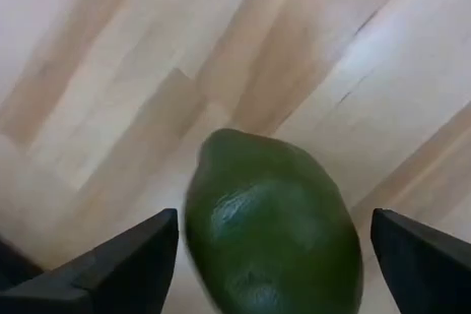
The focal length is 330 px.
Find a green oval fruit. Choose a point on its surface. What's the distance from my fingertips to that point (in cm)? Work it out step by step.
Where the fingertips would meet: pixel (277, 222), depth ≈ 11.0 cm
Green oval fruit: pixel (272, 237), depth ≈ 8.8 cm
Ahead = object depth - fingertip depth = 8.8 - 11.0 = -2.2 cm
Right of the fingertips ≈ -0.3 cm
Down from the fingertips ≈ 0.0 cm
Straight-line distance = √(ahead² + right² + down²) = √((-2.2)² + (-0.3)² + 0.0²) = 2.2 cm
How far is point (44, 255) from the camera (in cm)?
15.1
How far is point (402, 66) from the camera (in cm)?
11.4
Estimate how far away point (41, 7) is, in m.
0.117
